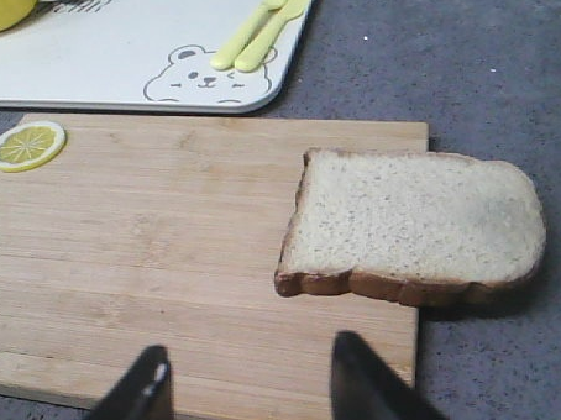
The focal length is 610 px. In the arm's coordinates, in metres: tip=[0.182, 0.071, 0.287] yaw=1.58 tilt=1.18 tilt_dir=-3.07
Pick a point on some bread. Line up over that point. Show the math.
Bread: at (428, 229)
Going straight down, the gripper lands: below the image
Offset right in the image ≈ 0.073 m
Offset up in the image ≈ 0.176 m
Image right, in the arm's axes = (cos(yaw), sin(yaw)) = (cos(1.58), sin(1.58)) = (-0.009, 1.000)
Image up, in the arm's axes = (-sin(yaw), cos(yaw)) = (-1.000, -0.009)
Move = offset right × image right + offset up × image up = 0.073 × (-0.009, 1.000) + 0.176 × (-1.000, -0.009) = (-0.177, 0.071) m
Target = tip + move = (0.182, 0.071) + (-0.177, 0.071) = (0.005, 0.142) m
Distance to move = √((-0.177)² + 0.071²) = 0.191 m
Lined up already (within 0.02 m)? 0.191 ≥ 0.02, so no
